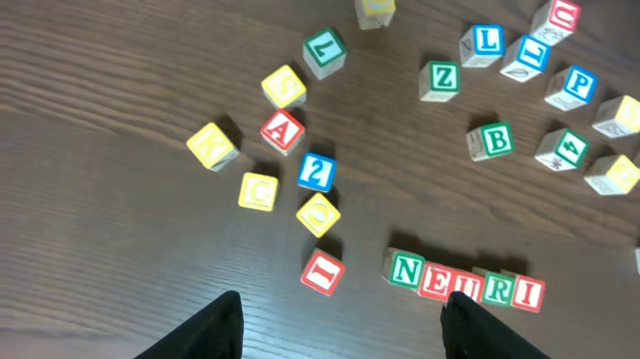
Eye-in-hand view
After a vertical cut through the gripper's center, which piece, right or left, should I keep to hold on to the yellowish block at column 285, row 90?
1: left
2: right
1
Scanning the photo bottom row first and moving up, which gets encountered later, the red-framed cube at column 324, row 268 or the yellow-faced block at column 318, row 214?
1: the yellow-faced block
2: the red-framed cube
1
